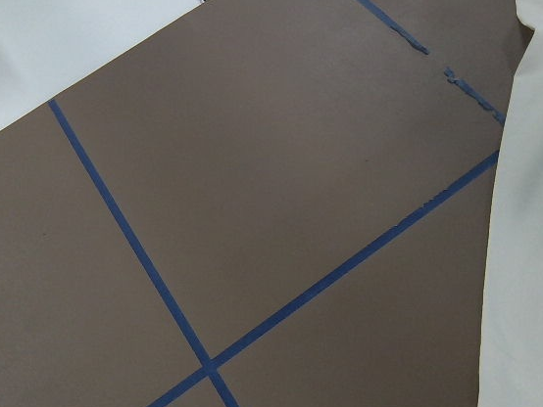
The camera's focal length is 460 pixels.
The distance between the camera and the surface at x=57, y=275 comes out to 48.9 centimeters.
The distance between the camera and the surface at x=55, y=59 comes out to 74.9 centimeters.
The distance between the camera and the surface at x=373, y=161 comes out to 49.8 centimeters.
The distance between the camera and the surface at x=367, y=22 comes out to 57.0 centimeters.
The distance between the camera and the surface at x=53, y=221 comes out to 51.5 centimeters.
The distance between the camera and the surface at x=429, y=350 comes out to 42.1 centimeters.
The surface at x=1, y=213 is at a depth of 52.6 centimeters.
